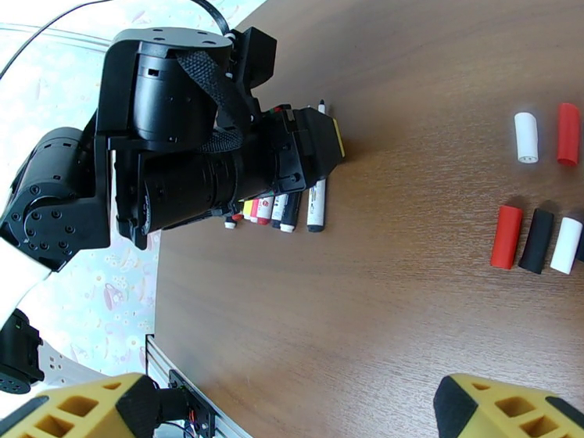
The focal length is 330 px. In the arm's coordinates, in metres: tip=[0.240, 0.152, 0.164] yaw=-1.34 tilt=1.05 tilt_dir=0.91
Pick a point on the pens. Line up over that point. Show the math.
Pens: at (315, 204)
Where the gripper would land: (477, 339)
Gap right in the picture ≈ -0.141 m
Gap up in the picture ≈ 0.126 m
Picture right, in the arm's axes = (cos(yaw), sin(yaw)) = (cos(-1.34), sin(-1.34)) = (0.229, -0.973)
Picture up, in the arm's axes = (-sin(yaw), cos(yaw)) = (0.973, 0.229)
Move = gap right × picture right + gap up × picture up = -0.141 × (0.229, -0.973) + 0.126 × (0.973, 0.229) = (0.090, 0.166) m
New position = tip + move = (0.240, 0.152) + (0.090, 0.166) = (0.330, 0.318) m
Length of the move = √(0.090² + 0.166²) = 0.189 m
Lined up before moving (within 0.02 m)? 0.189 ≥ 0.02, so no
